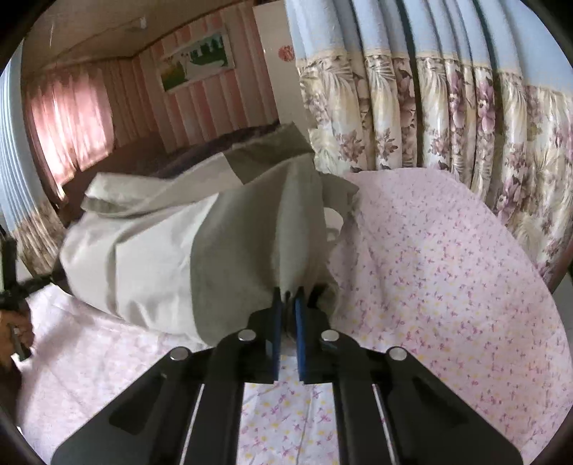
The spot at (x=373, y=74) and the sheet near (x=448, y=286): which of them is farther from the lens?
the spot at (x=373, y=74)
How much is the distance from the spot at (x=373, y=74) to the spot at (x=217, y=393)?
about 44.5 centimeters
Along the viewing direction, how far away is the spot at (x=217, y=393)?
about 4.8 centimeters
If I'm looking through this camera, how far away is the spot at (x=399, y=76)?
about 28.6 centimeters
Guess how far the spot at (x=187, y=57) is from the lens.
about 221.1 centimeters
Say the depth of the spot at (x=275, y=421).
about 10.6 centimeters
